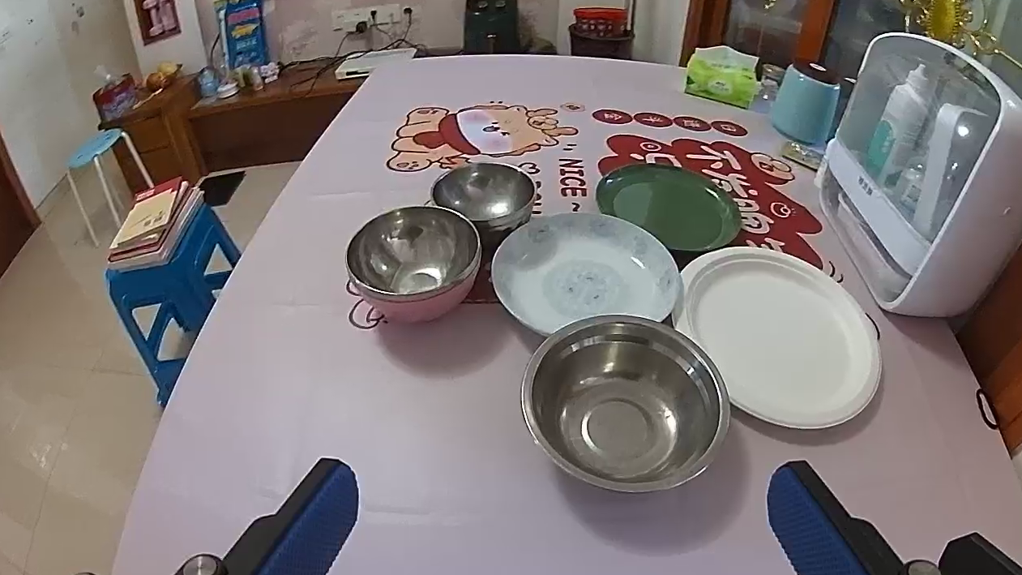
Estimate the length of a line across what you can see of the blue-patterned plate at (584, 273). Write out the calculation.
True size ~ 18.0 cm
Edge pixels: (492, 282), (671, 258)
Apparent size = sqrt((671 - 492)**2 + (282 - 258)**2) = 181 px
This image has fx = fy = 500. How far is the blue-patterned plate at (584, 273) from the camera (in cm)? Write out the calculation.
Depth = focal length * true size / apparent size = 500 * 18.0 / 181 = 49.7 cm
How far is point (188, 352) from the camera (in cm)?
124.2
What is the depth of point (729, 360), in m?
0.44
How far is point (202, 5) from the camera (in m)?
1.61
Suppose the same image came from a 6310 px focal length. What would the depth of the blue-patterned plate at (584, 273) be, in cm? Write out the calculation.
Depth = focal length * true size / apparent size = 6310 * 18.0 / 181 = 627.5 cm
